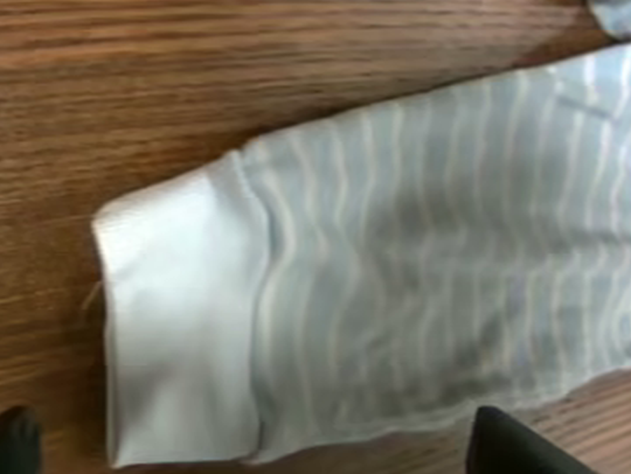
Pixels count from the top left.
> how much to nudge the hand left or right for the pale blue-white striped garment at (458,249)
0.057 m right.
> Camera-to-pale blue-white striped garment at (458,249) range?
About 0.160 m.
